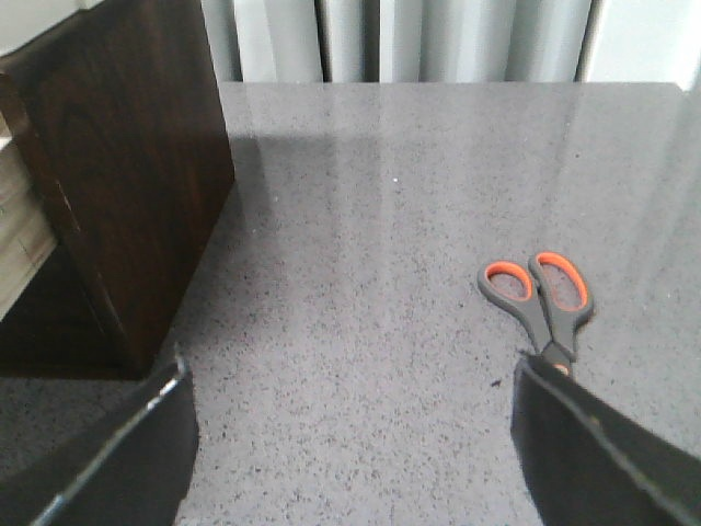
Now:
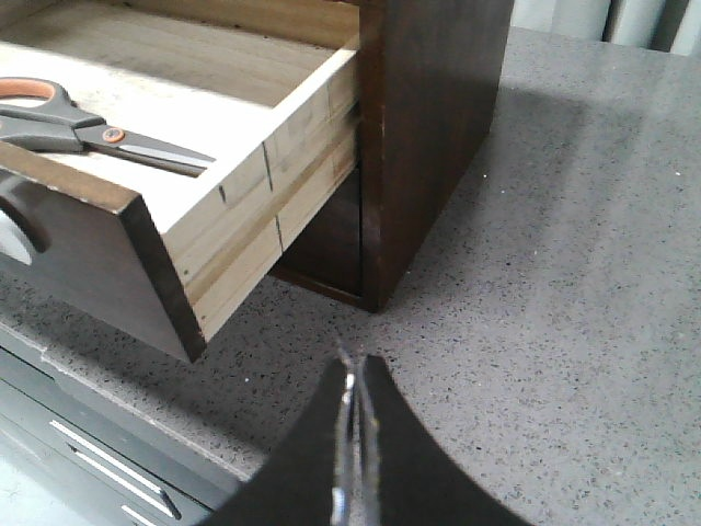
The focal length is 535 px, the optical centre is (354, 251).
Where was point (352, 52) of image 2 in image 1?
[7, 139]
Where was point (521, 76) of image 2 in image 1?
[258, 124]
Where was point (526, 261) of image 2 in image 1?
[282, 286]
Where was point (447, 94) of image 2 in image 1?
[153, 156]
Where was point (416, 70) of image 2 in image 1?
[95, 142]
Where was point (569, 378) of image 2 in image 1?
[330, 377]
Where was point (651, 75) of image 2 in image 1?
[365, 103]
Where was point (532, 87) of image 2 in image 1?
[269, 132]
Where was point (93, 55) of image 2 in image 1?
out of view
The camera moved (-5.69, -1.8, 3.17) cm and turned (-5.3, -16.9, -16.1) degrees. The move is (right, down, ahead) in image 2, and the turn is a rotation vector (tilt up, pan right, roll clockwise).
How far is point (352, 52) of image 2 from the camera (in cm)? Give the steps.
Same point in image 1: (7, 139)
Lens distortion: small
With the camera's turn undone = (7, 139) rotated by (5.3, 16.9, 16.1) degrees = (237, 40)
Disparity in x = 237 - 352 = -115 px
Pixels from centre = 237 - 354 = -117 px
Depth = (focal length × move right - pixels from centre × move ahead) / disparity = (535 × (-5.69) - (-117) × 3.17) / (-115) = (-3044.15 - (-370.89)) / (-115) = -2673.26 / (-115) = 23.2 cm
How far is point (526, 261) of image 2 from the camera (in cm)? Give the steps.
Same point in image 1: (282, 286)
Lens distortion: small
With the camera's turn undone = (282, 286) rotated by (5.3, 16.9, 16.1) degrees = (439, 238)
Disparity in x = 439 - 526 = -87 px
Pixels from centre = 439 - 354 = 85 px
Depth = (focal length × move right - pixels from centre × move ahead) / disparity = (535 × (-5.69) - 85 × 3.17) / (-87) = (-3044.15 - 269.45) / (-87) = -3313.6 / (-87) = 38.1 cm
